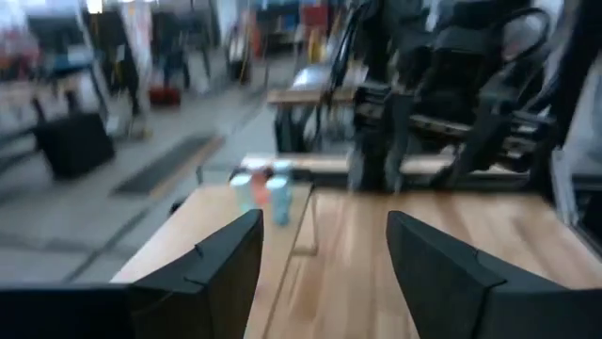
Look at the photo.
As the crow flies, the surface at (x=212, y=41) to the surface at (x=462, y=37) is 534.1 centimetres.
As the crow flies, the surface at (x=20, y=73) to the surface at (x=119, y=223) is 205.5 centimetres.
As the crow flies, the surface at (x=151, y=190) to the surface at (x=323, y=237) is 230.0 centimetres.
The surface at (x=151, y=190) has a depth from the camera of 251.2 centimetres.
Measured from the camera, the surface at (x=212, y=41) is 496.6 centimetres away.
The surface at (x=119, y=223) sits 213.2 centimetres from the camera.
